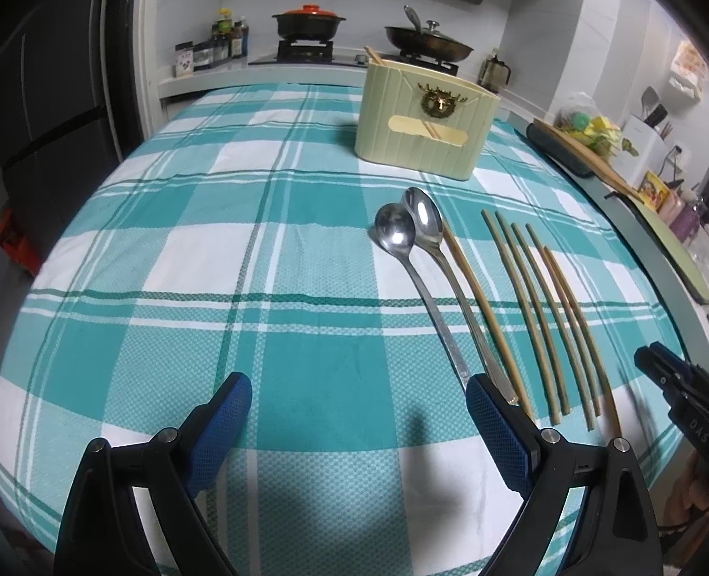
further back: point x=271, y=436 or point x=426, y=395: point x=426, y=395
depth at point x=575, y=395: 15.6 centimetres
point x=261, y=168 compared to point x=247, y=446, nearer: point x=247, y=446
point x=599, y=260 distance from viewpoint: 28.4 centimetres
